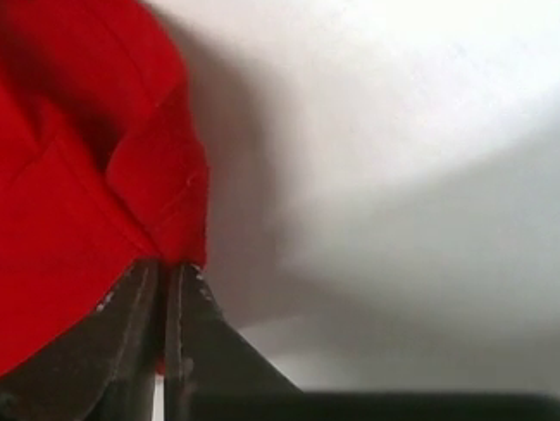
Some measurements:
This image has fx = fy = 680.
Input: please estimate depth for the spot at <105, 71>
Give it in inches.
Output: 6.6
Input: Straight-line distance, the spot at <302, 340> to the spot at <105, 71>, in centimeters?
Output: 8.4
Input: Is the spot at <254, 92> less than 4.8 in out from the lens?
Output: No
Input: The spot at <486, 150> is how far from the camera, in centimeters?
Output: 13.5
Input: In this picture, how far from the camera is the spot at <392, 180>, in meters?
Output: 0.146
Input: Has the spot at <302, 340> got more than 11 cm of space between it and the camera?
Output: Yes
